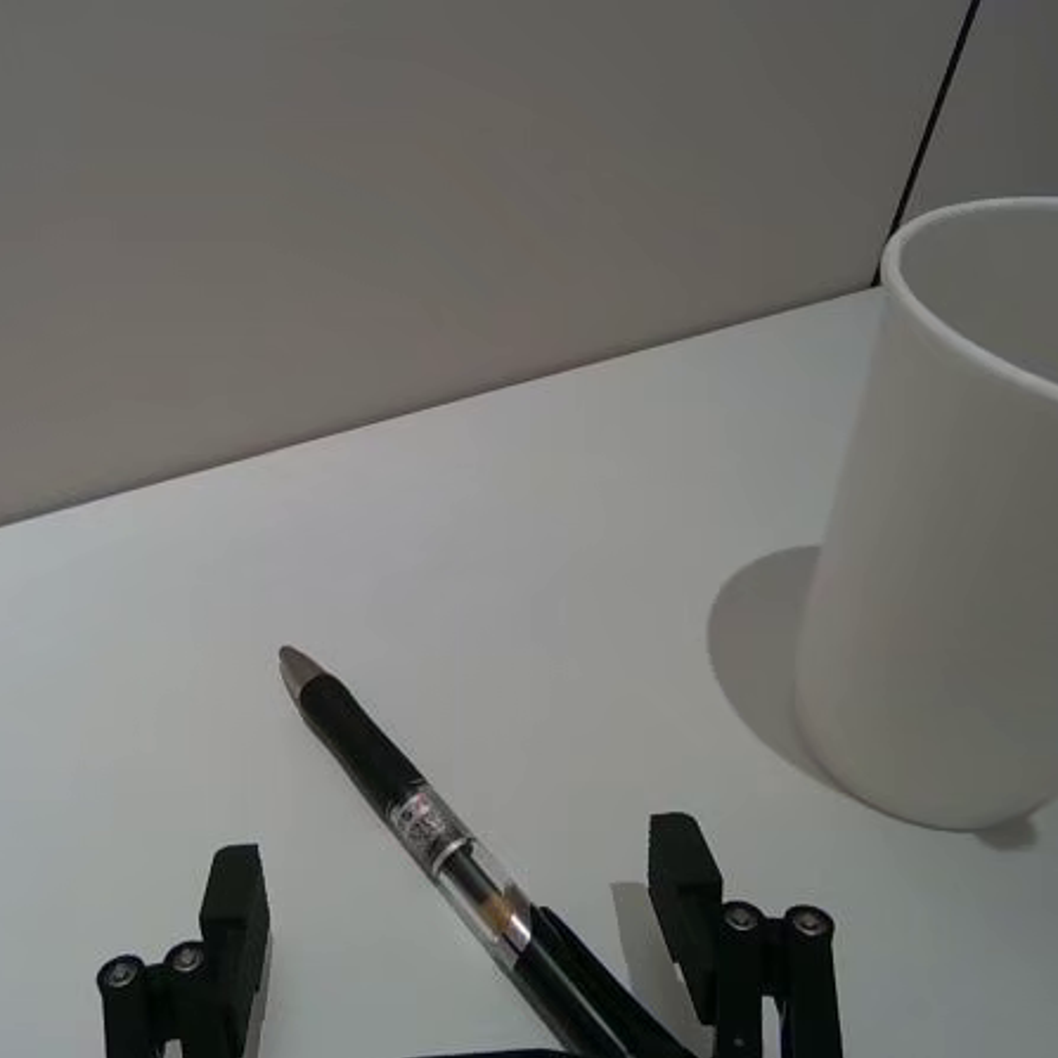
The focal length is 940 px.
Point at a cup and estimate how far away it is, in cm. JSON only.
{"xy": [997, 521], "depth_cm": 14.8}
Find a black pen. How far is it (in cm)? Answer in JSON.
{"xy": [413, 817], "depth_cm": 19.4}
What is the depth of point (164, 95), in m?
0.222
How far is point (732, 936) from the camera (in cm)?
14.9
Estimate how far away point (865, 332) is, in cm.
36.8
